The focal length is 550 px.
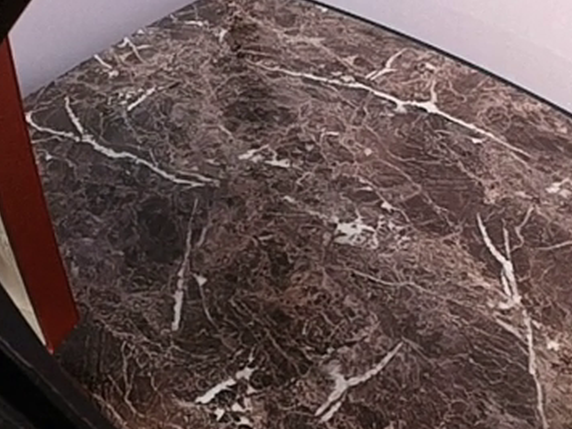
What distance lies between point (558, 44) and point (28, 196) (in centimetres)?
46.5

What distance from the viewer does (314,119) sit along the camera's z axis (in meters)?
0.477

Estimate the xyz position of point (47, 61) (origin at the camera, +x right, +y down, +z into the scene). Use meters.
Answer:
(-0.287, -0.193, 0.615)

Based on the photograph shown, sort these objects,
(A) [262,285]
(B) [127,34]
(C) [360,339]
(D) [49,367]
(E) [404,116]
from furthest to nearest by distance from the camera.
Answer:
(B) [127,34] → (E) [404,116] → (A) [262,285] → (C) [360,339] → (D) [49,367]

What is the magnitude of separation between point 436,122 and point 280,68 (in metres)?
0.167

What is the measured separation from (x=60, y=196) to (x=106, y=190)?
1.72 inches

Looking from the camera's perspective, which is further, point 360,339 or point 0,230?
point 360,339

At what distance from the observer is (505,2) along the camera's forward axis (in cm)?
48.1

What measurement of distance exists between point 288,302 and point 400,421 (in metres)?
0.107

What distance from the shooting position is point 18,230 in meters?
0.237

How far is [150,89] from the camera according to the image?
21.13 inches

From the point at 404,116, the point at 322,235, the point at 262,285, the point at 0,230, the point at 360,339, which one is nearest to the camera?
the point at 0,230

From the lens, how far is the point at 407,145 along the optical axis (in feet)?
1.466

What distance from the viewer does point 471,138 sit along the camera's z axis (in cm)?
44.6

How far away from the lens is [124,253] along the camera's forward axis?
1.288ft

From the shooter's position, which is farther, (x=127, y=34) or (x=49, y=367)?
(x=127, y=34)

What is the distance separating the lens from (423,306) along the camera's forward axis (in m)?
0.343

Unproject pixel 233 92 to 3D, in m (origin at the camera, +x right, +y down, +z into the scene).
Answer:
(-0.048, -0.116, 0.515)

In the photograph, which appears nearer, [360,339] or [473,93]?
[360,339]

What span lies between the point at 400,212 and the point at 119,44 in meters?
0.405

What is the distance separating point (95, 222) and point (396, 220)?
23.1 cm

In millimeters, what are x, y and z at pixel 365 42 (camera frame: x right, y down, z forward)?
(85, -182, 561)

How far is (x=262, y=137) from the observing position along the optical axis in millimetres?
467
